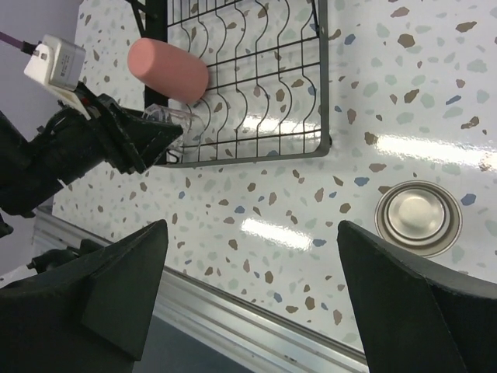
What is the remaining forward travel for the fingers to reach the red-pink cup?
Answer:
31.5 centimeters
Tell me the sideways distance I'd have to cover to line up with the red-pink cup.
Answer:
Left by 11.8 centimeters
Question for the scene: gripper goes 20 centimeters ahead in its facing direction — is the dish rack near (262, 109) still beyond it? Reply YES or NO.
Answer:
YES
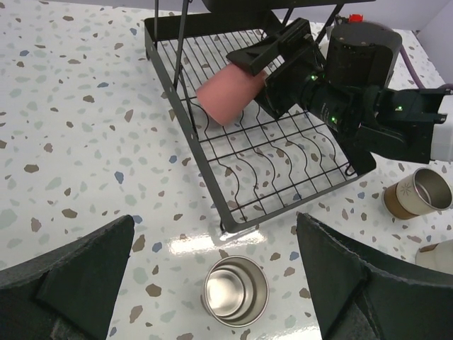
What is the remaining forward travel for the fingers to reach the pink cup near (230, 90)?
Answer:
29.2 centimeters
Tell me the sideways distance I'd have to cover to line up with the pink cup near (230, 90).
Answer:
Right by 0.9 centimeters
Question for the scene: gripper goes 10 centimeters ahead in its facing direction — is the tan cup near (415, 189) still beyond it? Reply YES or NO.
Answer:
YES
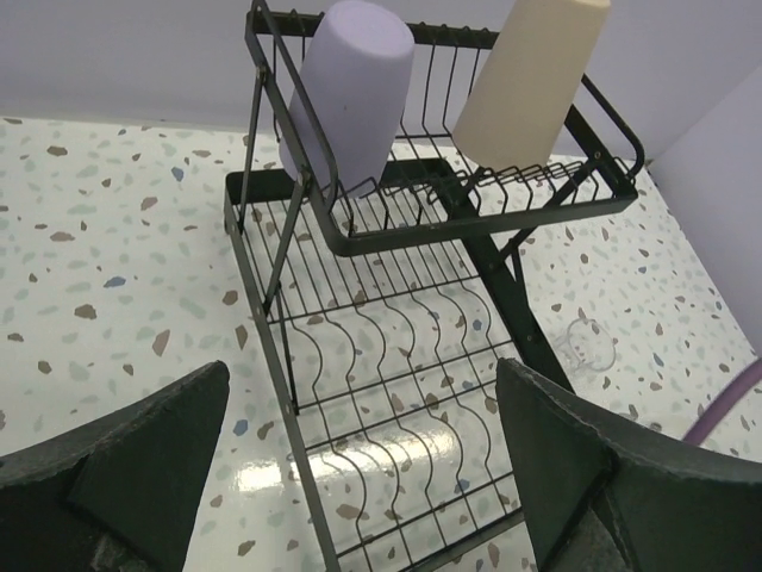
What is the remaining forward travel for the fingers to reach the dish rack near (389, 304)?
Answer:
26.6 centimeters
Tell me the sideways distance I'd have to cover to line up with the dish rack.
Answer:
Right by 1.1 centimeters
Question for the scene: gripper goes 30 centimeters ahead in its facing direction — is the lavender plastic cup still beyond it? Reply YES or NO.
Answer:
NO
